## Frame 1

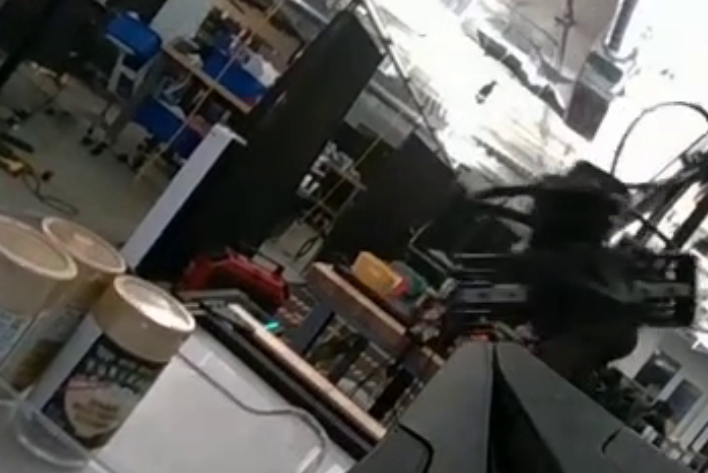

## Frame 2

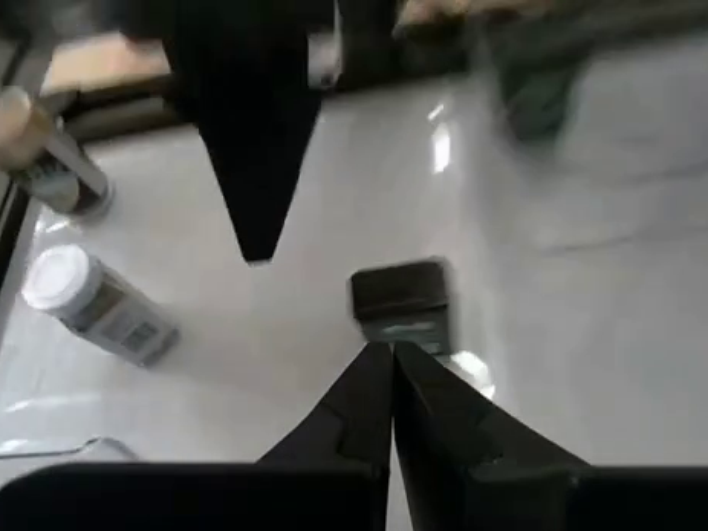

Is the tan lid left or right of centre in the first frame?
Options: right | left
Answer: left
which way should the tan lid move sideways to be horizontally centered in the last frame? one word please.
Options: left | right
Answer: right
